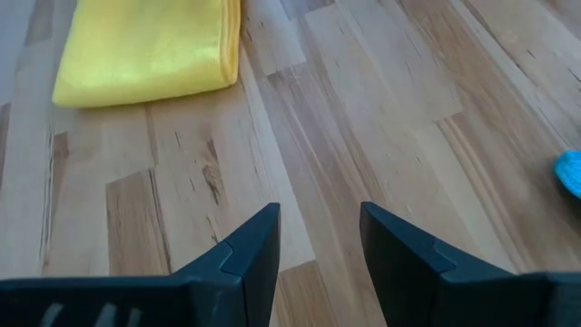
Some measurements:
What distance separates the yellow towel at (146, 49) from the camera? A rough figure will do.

It's about 23 cm away.

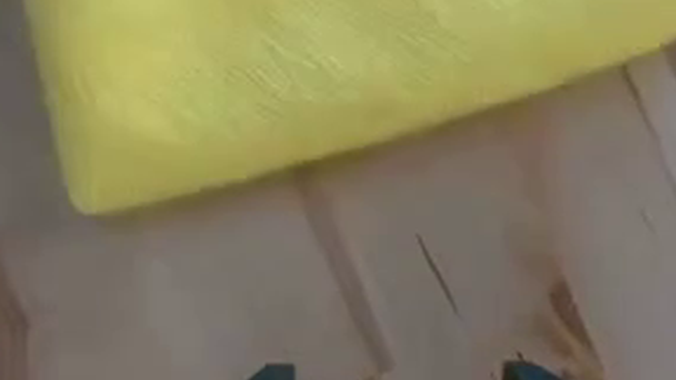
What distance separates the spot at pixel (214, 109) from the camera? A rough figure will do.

It's about 16 cm away.

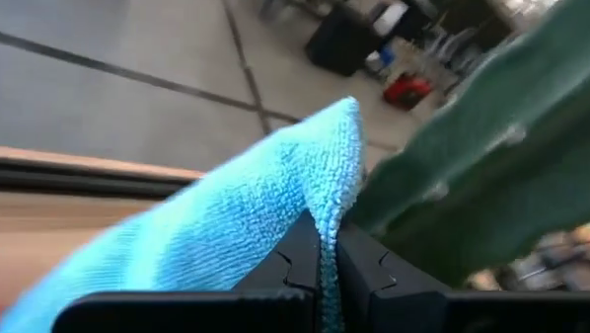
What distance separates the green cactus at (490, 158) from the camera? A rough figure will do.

It's about 12 cm away.

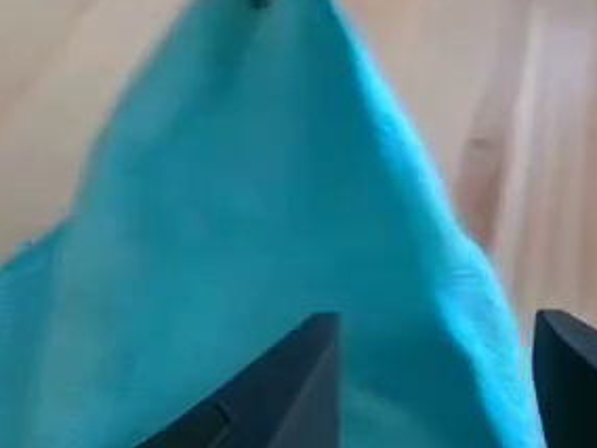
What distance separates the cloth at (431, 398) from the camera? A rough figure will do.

It's about 18 cm away.

